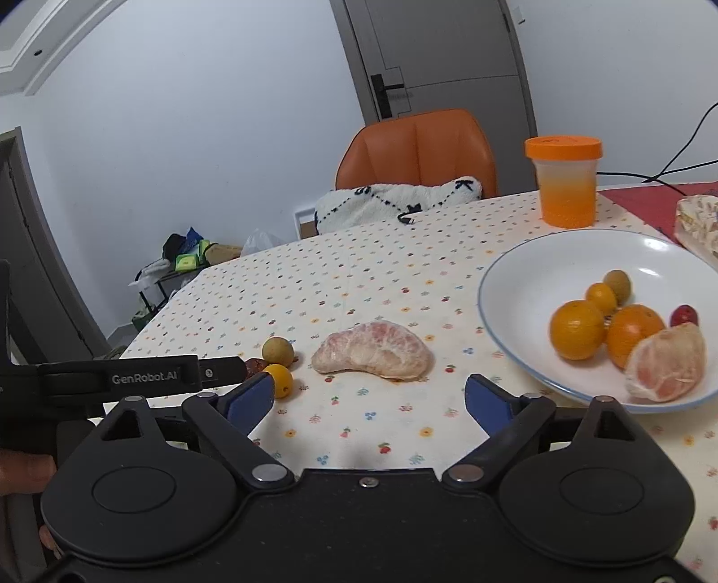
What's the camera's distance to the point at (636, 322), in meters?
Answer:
0.145 meters
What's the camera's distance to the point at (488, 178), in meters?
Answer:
0.745 meters
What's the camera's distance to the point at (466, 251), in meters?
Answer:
0.356 meters
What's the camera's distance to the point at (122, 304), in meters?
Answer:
2.066 meters
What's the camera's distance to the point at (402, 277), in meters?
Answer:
0.345 meters
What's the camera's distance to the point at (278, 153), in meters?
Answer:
1.568 meters
